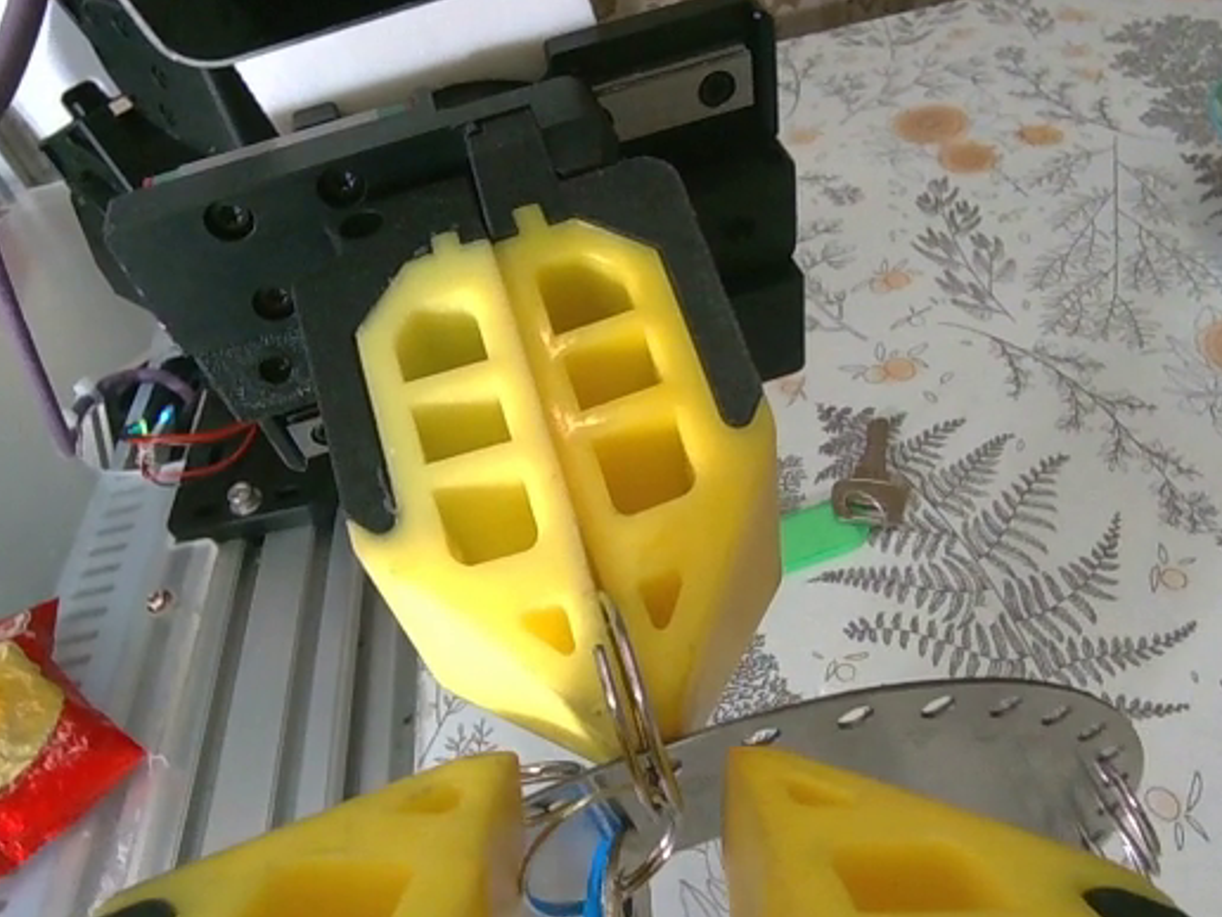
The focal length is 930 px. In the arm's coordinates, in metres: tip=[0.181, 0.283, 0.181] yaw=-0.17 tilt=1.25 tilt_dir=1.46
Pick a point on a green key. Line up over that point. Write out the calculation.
Green key: at (822, 541)
Going straight down, the gripper lands at: (652, 870)
Gap right in the picture ≈ 0.045 m
Gap up in the picture ≈ 0.160 m
Picture right, in the arm's axes = (cos(yaw), sin(yaw)) = (cos(-0.17), sin(-0.17)) = (0.986, -0.169)
Picture up, in the arm's axes = (-sin(yaw), cos(yaw)) = (0.169, 0.986)
Move = gap right × picture right + gap up × picture up = 0.045 × (0.986, -0.169) + 0.160 × (0.169, 0.986) = (0.071, 0.150) m
New position = tip + move = (0.181, 0.283) + (0.071, 0.150) = (0.252, 0.433) m
Length of the move = √(0.071² + 0.150²) = 0.166 m
Already lined up (within 0.02 m)? 0.166 ≥ 0.02, so no
